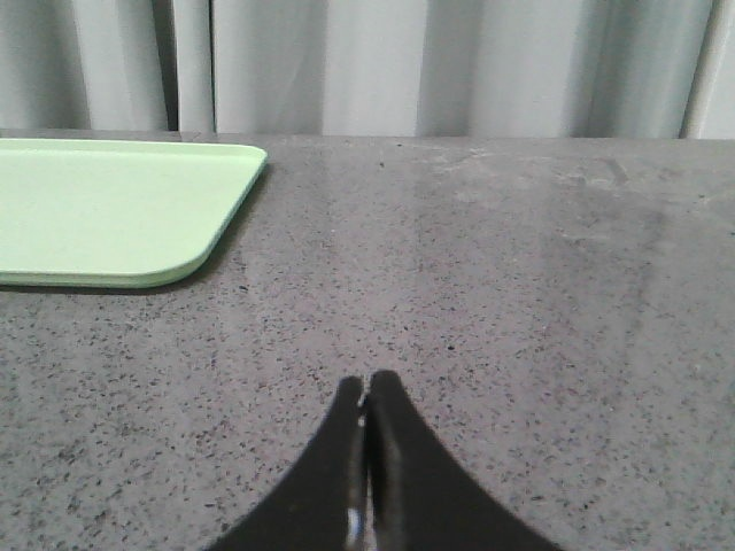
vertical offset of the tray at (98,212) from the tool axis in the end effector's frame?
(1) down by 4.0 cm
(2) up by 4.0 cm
(1) down by 4.0 cm

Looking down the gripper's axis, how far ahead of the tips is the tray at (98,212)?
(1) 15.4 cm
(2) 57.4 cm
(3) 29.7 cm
(3) 29.7 cm

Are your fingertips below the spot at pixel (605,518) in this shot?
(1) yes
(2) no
(2) no

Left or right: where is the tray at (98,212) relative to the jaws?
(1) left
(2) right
(1) left

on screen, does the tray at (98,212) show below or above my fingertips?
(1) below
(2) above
(2) above

